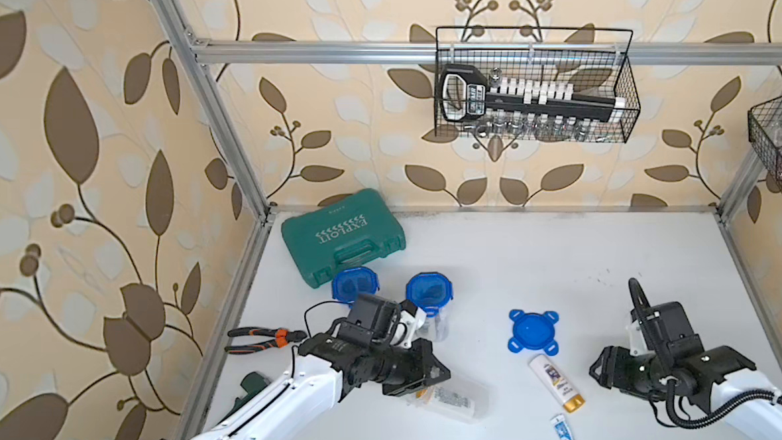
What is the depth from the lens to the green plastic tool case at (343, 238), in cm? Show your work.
Edge pixels: (293, 258), (393, 218)
Real size ≈ 24.8 cm
Apparent size = √((393 - 293)² + (258 - 218)²) = 108 px
Focal length ≈ 490 px
Distance from the camera = focal length · real size / apparent size = 490 · 24.8 / 108 = 112.5 cm
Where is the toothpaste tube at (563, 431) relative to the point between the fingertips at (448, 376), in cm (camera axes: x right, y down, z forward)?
20.5, 11.0, 4.8
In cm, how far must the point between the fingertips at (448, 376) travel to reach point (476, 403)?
10.8
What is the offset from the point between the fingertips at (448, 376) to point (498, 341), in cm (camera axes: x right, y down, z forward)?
9.7, -3.1, 16.6
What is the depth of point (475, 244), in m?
1.22
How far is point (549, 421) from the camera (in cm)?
89.2
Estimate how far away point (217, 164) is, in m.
1.11
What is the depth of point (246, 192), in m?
1.22
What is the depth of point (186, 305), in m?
0.97
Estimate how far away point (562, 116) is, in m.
0.88
